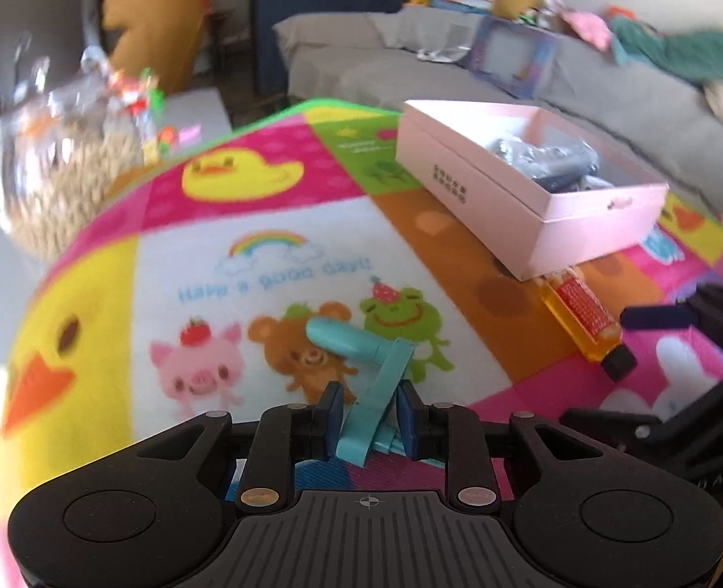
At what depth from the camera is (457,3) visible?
51.81 inches

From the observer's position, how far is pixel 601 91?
83.5cm

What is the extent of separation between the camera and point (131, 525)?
1.79 inches

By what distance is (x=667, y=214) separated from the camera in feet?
1.301

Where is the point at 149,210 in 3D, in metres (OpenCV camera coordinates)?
(-0.188, -0.075, 0.283)

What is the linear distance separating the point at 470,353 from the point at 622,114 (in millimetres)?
1089

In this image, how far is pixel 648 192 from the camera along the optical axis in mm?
241

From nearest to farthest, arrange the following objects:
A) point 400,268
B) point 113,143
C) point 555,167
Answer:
point 400,268
point 555,167
point 113,143

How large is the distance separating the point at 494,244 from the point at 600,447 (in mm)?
206

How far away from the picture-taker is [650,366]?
0.616 ft

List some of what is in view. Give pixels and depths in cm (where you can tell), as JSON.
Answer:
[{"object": "colourful cartoon play mat", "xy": [170, 222], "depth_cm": 27.0}, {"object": "teal plastic crank-shaped handle", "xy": [383, 388]}]

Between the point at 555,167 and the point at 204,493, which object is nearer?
the point at 204,493

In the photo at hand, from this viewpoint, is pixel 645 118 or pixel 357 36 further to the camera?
pixel 357 36

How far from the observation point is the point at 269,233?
0.872ft

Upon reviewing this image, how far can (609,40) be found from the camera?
728 mm

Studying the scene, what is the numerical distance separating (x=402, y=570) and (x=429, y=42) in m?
1.998

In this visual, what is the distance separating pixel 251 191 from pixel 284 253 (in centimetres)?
10.2

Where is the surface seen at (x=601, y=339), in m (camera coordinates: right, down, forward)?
(0.137, 0.025, 0.178)
